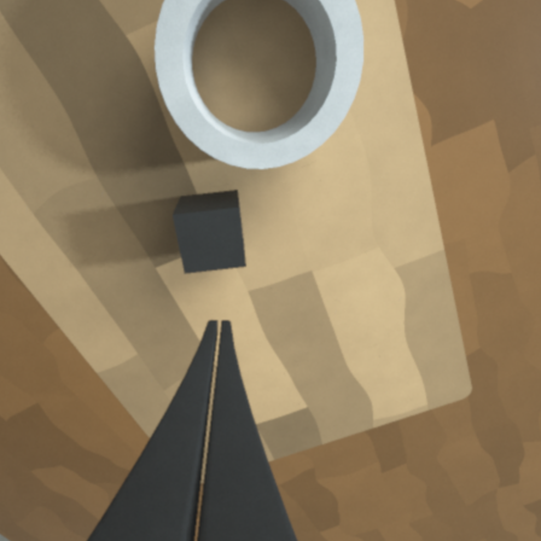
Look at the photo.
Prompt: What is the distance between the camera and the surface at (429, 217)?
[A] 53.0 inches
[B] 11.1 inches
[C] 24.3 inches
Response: [B] 11.1 inches

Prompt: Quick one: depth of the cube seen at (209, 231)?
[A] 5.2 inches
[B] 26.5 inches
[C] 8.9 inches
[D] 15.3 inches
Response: [C] 8.9 inches

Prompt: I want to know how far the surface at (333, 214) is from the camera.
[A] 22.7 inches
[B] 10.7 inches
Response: [B] 10.7 inches

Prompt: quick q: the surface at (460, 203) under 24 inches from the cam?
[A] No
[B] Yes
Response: [B] Yes

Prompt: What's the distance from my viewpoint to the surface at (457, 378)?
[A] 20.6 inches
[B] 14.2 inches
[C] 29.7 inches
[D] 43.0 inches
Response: [B] 14.2 inches

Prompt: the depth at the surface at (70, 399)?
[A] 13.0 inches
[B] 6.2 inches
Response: [A] 13.0 inches

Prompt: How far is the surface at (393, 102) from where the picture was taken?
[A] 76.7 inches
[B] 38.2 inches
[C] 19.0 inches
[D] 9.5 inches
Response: [D] 9.5 inches

